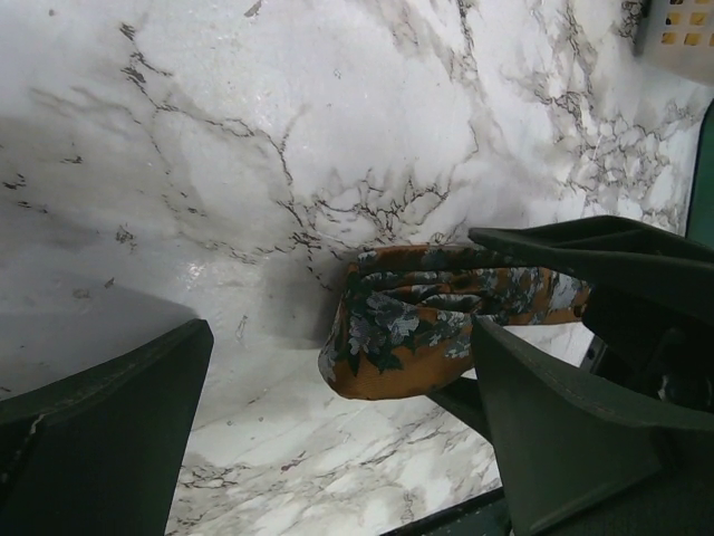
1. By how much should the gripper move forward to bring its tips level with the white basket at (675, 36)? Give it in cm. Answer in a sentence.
In the pointing direction, the distance still to close between the jaws and the white basket is 19.2 cm.
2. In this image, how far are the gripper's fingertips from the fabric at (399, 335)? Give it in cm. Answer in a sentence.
The straight-line distance between the gripper tips and the fabric is 2.3 cm.
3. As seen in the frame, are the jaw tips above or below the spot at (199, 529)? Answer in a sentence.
The jaw tips appear above the spot at (199, 529) in the frame.
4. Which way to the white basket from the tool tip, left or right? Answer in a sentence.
The side of the gripper that the white basket is on is the right.
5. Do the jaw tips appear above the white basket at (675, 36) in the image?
No.
